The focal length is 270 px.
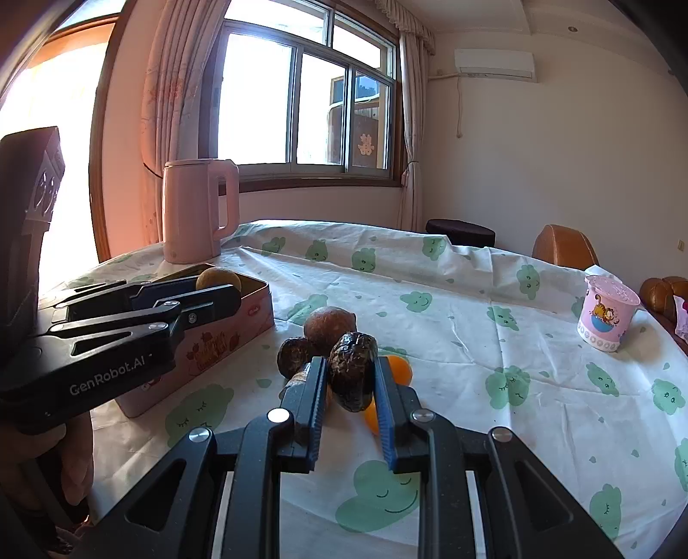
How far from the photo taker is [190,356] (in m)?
0.195

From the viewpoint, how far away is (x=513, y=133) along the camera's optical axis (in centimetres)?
166.9

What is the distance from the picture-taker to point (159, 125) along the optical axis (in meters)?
0.686

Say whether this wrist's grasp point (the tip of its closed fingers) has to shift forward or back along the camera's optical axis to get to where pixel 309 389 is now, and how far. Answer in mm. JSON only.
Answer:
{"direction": "back", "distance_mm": 38}

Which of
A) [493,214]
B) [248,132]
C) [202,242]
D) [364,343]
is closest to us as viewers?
[364,343]

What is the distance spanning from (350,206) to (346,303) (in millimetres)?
1662

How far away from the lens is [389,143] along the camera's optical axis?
206.6 cm

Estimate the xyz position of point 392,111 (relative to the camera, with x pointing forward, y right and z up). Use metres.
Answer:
(1.942, 0.414, 1.675)

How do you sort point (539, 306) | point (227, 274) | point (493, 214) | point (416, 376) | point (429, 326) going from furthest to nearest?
1. point (493, 214)
2. point (539, 306)
3. point (429, 326)
4. point (416, 376)
5. point (227, 274)

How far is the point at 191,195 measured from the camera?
42.8 cm

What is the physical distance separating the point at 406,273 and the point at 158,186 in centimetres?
103.2

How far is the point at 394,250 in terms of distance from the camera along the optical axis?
1.454 ft

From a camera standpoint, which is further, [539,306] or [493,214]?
[493,214]

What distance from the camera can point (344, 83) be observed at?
4.971 feet

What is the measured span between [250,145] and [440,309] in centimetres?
141.4

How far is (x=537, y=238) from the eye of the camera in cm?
150.9

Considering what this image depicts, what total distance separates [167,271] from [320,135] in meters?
1.586

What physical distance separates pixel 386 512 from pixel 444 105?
2867mm

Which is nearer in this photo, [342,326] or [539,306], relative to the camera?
[342,326]

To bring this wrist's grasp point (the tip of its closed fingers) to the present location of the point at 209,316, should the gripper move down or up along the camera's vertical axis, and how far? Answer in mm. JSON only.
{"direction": "up", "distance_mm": 26}

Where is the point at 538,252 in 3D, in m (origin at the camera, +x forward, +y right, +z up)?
(1.376, 1.249, 0.288)

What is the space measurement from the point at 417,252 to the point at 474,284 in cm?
11.2

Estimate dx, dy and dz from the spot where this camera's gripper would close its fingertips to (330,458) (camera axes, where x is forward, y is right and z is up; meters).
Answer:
(0.018, -0.012, -0.067)

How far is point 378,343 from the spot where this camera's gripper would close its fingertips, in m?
0.139

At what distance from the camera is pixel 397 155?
2.145 m

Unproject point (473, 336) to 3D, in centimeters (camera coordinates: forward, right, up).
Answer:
(27.6, 14.4, -4.5)

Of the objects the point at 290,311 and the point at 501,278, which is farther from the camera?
the point at 501,278
